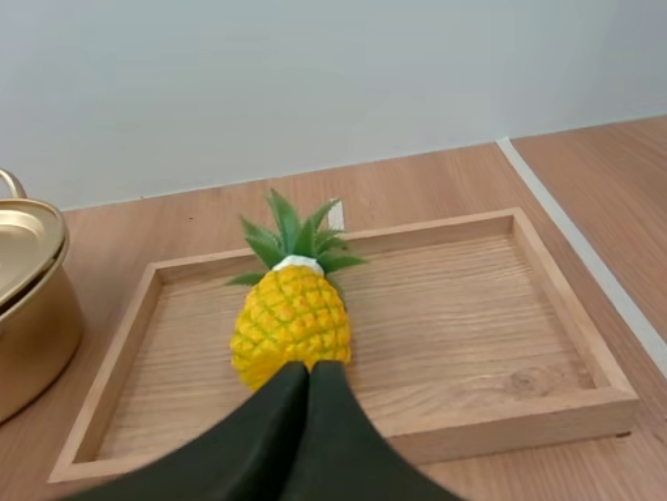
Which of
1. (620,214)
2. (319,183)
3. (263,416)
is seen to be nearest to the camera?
(263,416)

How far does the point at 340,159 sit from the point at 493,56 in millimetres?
162

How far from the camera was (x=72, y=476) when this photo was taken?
23.1 cm

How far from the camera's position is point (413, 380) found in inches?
10.03

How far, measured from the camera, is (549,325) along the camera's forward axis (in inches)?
10.45

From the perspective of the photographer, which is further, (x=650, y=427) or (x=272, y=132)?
(x=272, y=132)

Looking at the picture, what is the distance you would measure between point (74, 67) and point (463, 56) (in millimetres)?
321

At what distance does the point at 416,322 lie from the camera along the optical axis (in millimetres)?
287

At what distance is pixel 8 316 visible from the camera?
10.39 inches

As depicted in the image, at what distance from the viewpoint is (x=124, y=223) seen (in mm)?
461

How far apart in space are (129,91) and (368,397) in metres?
0.335

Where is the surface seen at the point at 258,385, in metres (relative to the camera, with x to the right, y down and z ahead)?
(-0.034, 0.062, 0.235)

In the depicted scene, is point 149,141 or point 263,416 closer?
point 263,416

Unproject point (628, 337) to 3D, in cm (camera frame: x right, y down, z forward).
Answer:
(15.8, 4.7, 25.9)

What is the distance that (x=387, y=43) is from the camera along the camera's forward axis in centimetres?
41.5

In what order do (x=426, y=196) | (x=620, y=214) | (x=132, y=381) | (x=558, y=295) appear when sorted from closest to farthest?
(x=558, y=295)
(x=132, y=381)
(x=620, y=214)
(x=426, y=196)

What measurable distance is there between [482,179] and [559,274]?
0.159 metres

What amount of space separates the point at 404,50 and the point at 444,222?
17.1 cm

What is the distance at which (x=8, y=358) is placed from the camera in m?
0.278

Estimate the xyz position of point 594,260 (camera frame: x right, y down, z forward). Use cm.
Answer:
(16.8, 0.6, 31.2)

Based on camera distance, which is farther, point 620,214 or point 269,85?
point 269,85

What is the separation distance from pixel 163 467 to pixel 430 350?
21.8 cm

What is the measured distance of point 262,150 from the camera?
0.468m
